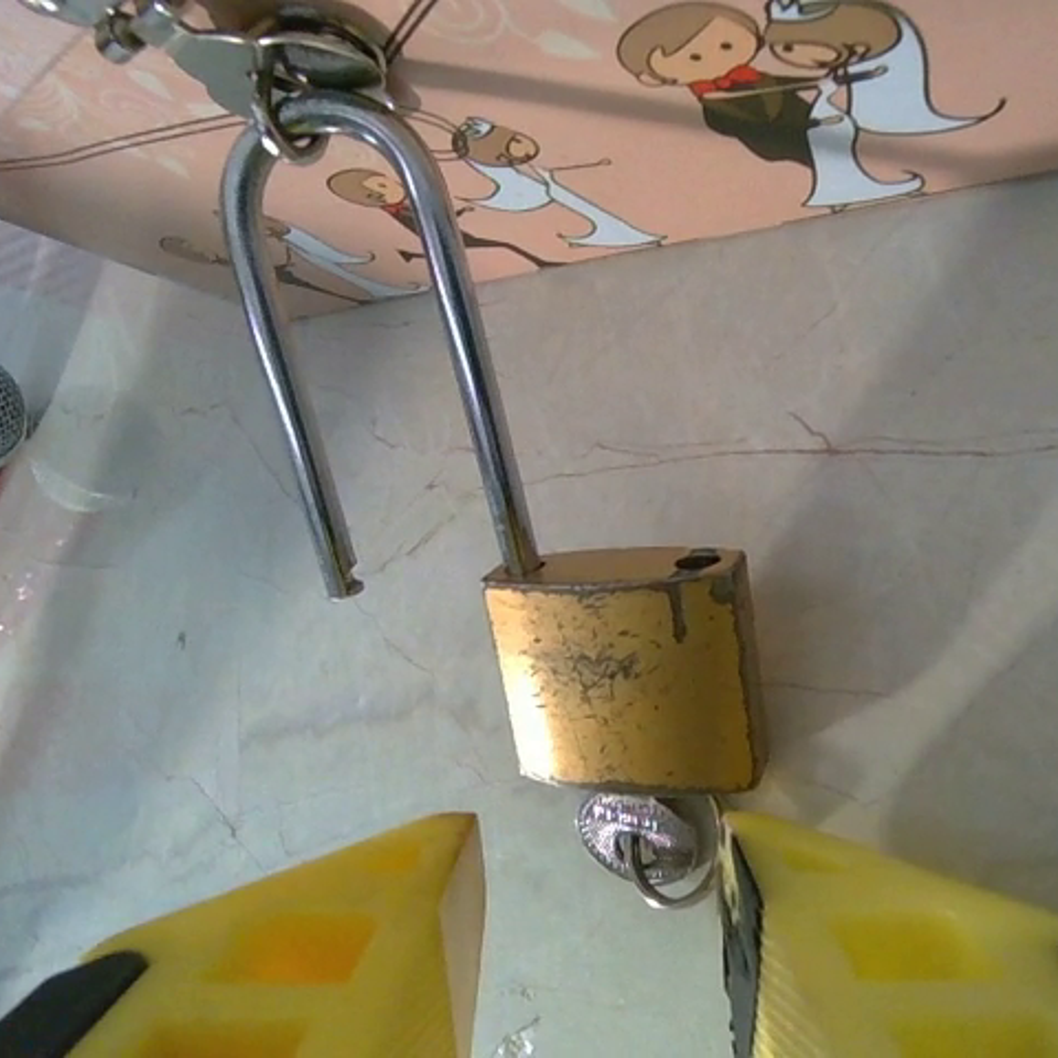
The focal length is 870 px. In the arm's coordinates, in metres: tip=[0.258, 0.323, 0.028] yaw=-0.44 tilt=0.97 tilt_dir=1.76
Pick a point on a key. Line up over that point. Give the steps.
Key: pixel (642, 836)
Where the gripper would land: (670, 850)
Gap right in the image ≈ -0.005 m
Gap up in the image ≈ 0.002 m
Image right, in the arm's axes = (cos(yaw), sin(yaw)) = (cos(-0.44), sin(-0.44)) = (0.905, -0.426)
Image up, in the arm's axes = (-sin(yaw), cos(yaw)) = (0.426, 0.905)
Move = gap right × image right + gap up × image up = -0.005 × (0.905, -0.426) + 0.002 × (0.426, 0.905) = (-0.004, 0.004) m
New position = tip + move = (0.258, 0.323) + (-0.004, 0.004) = (0.254, 0.327) m
Distance to move = √((-0.004)² + 0.004²) = 0.006 m
Already lined up (within 0.02 m)? 0.006 < 0.02, so yes
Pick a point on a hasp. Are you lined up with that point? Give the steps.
Hasp: pixel (278, 54)
Where the gripper would land: (670, 850)
Gap right in the image ≈ -0.001 m
Gap up in the image ≈ 0.075 m
Image right, in the arm's axes = (cos(yaw), sin(yaw)) = (cos(-0.44), sin(-0.44)) = (0.905, -0.426)
Image up, in the arm's axes = (-sin(yaw), cos(yaw)) = (0.426, 0.905)
Move = gap right × image right + gap up × image up = -0.001 × (0.905, -0.426) + 0.075 × (0.426, 0.905) = (0.031, 0.068) m
New position = tip + move = (0.258, 0.323) + (0.031, 0.068) = (0.289, 0.391) m
Distance to move = √(0.031² + 0.068²) = 0.075 m
Lined up (within 0.02 m)? 0.075 ≥ 0.02, so no
